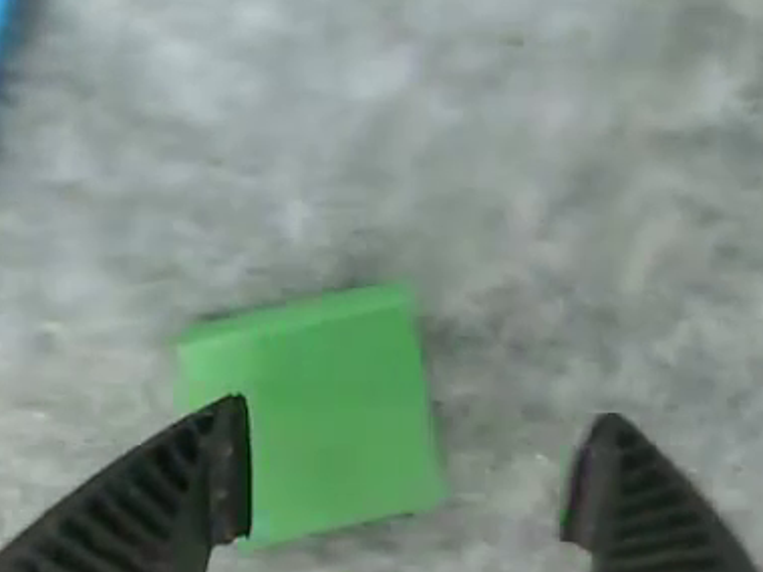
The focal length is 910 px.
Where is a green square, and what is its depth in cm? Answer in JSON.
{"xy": [313, 407], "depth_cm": 13.7}
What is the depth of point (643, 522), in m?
0.100
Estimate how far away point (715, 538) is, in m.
0.097
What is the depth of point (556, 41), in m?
0.137
